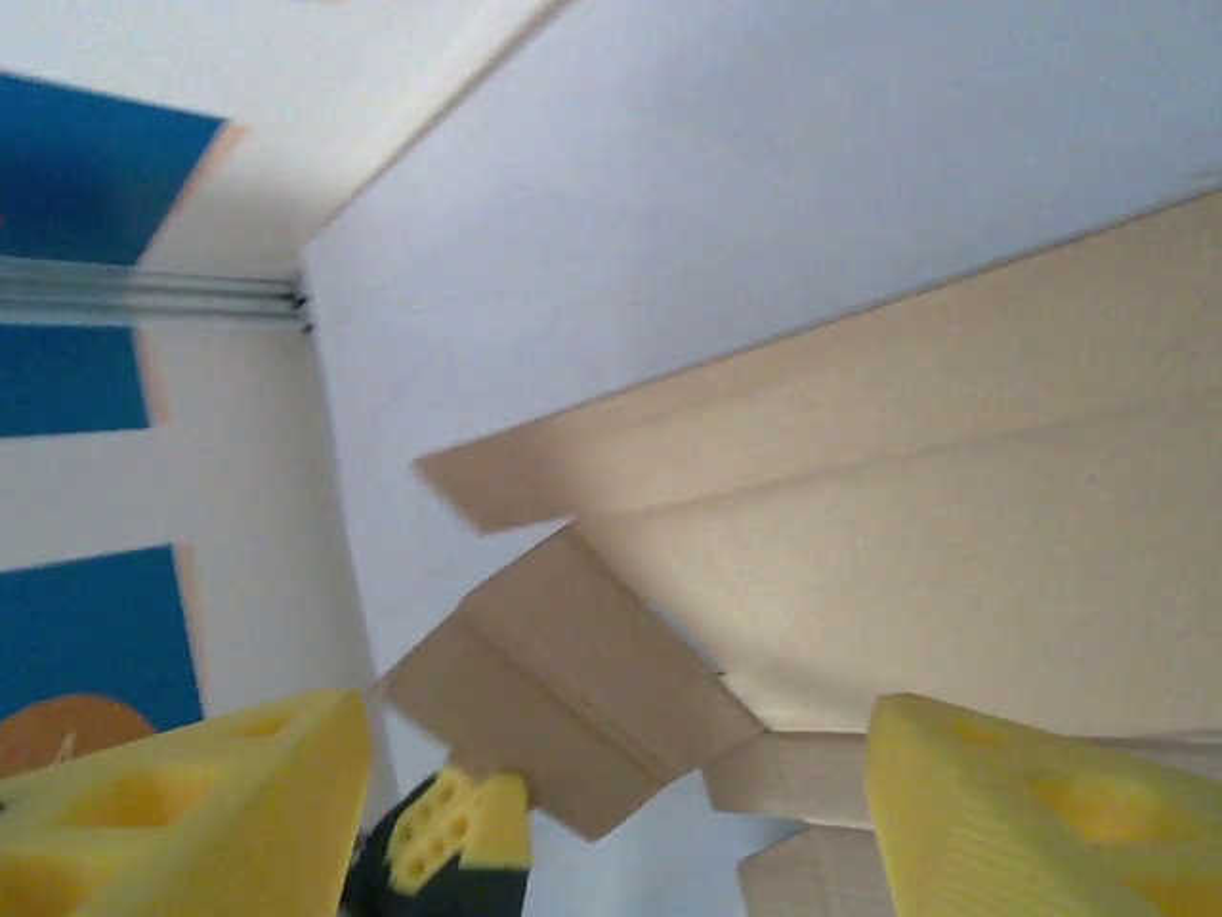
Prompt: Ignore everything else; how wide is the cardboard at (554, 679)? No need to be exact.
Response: My estimate is 4 in.

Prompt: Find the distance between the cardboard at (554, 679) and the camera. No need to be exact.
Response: The cardboard at (554, 679) sits about 12 in away.

